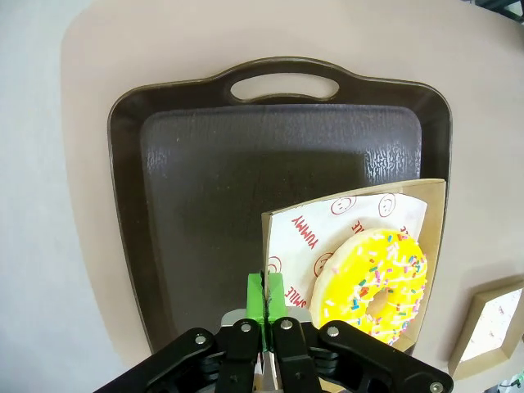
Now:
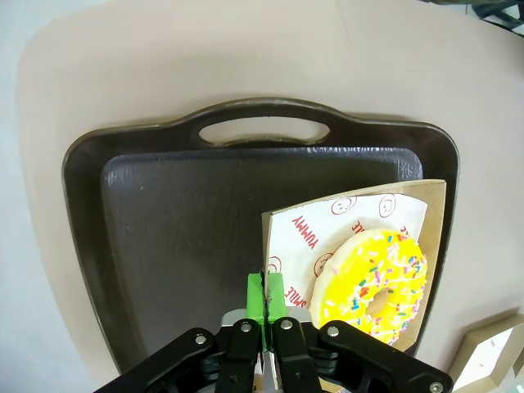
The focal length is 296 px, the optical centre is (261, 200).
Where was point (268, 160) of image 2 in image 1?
[289, 114]
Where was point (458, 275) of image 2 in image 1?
[462, 230]
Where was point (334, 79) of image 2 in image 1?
[341, 49]
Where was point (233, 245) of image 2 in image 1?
[258, 190]
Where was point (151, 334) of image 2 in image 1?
[176, 285]
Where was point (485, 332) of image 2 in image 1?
[493, 293]
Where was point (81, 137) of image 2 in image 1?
[128, 92]
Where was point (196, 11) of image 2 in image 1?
out of view
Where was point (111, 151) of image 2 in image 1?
[152, 108]
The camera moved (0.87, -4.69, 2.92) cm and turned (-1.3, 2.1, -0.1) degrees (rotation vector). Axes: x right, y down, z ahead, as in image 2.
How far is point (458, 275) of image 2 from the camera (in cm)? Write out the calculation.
In image 1: (462, 230)
Lens distortion: too large to triangulate
Depth by eye ≈ 23.4 cm
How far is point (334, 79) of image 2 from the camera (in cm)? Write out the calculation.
In image 1: (341, 49)
Lens distortion: too large to triangulate
Depth by eye ≈ 18.9 cm
